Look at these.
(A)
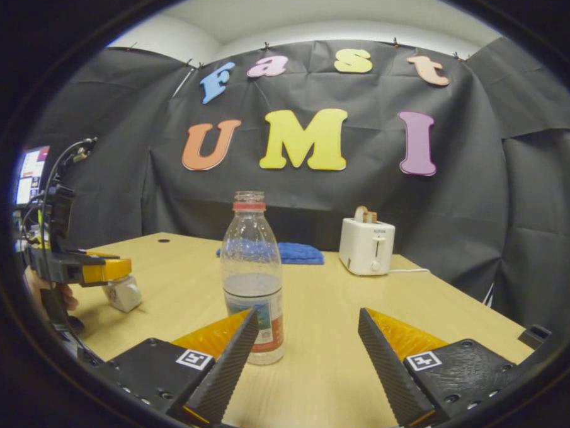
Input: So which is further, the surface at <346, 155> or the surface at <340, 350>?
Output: Probably the surface at <346, 155>.
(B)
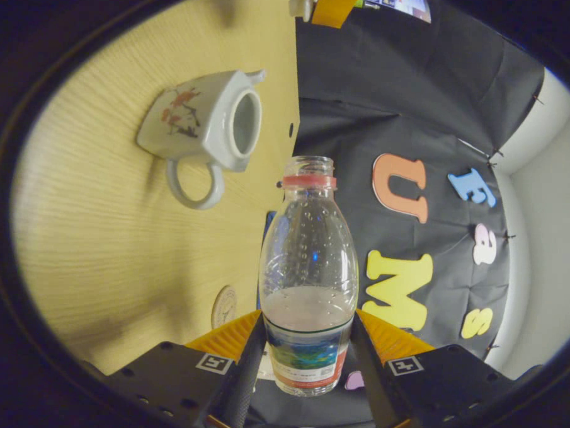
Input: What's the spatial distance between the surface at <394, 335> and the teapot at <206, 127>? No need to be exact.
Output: Just about 0.15 m.
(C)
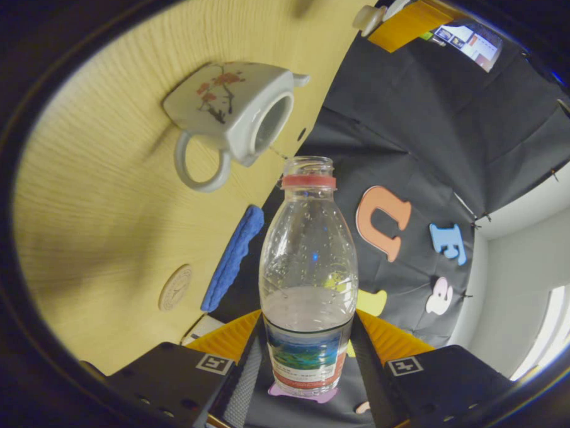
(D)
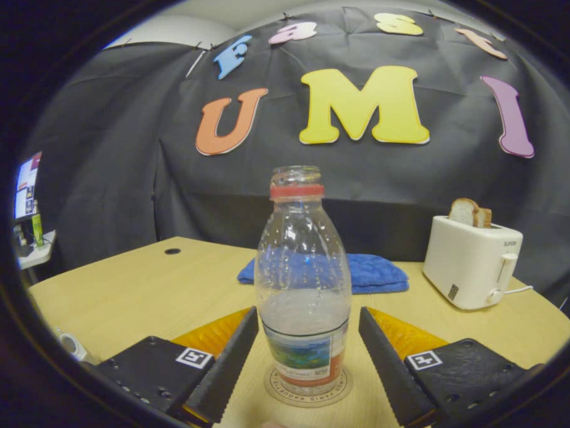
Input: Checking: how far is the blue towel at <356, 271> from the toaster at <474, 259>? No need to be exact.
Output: I'd say 0.24 m.
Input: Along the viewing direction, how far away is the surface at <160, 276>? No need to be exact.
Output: That's 0.40 m.
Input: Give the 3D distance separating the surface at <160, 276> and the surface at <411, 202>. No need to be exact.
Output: 0.64 m
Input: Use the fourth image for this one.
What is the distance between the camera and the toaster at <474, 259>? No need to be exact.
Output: Roughly 0.20 m from the viewpoint.
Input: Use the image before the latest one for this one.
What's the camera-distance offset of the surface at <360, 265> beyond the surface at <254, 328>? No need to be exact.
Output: That's about 0.66 m.
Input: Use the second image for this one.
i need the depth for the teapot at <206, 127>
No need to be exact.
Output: The teapot at <206, 127> sits about 0.08 m away.
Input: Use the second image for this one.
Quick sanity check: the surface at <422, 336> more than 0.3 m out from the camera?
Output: yep
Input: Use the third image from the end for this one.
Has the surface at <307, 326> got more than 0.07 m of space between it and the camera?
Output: yep
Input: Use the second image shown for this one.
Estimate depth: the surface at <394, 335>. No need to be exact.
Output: Estimated at 0.08 m.
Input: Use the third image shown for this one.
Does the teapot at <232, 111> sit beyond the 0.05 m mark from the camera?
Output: yep
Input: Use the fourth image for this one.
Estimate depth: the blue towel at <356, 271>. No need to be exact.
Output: That's 0.38 m.
